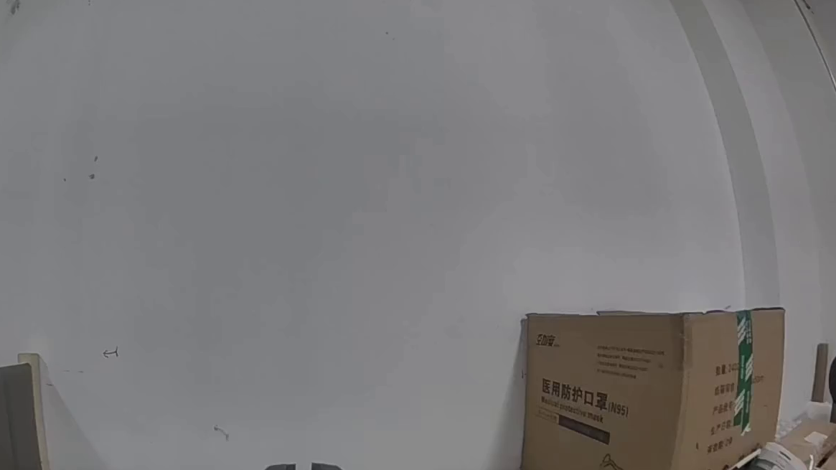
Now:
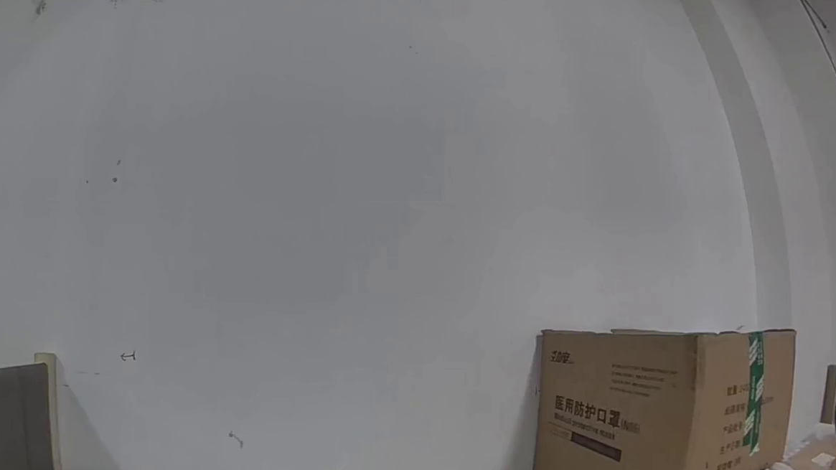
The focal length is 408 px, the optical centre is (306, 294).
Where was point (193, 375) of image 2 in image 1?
[176, 370]
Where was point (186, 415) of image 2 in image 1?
[171, 410]
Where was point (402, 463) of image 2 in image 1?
[390, 452]
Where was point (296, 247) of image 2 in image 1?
[274, 237]
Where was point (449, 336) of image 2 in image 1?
[432, 322]
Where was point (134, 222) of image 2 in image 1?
[112, 218]
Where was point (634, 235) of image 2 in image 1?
[618, 216]
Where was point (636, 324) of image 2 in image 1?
[623, 306]
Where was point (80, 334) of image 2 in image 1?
[62, 332]
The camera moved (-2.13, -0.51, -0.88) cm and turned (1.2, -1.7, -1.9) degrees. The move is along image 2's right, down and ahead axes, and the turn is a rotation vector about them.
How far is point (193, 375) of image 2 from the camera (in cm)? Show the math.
Match in image 1: (176, 370)
Lens distortion: small
With the camera's turn undone = (176, 370) rotated by (-1.2, 1.7, 1.9) degrees = (186, 374)
Disparity in x = 186 - 193 = -7 px, too small to triangulate
Depth ≈ 112.8 cm
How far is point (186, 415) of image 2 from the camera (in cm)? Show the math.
Match in image 1: (171, 410)
Lens distortion: too large to triangulate
Depth ≈ 111.8 cm
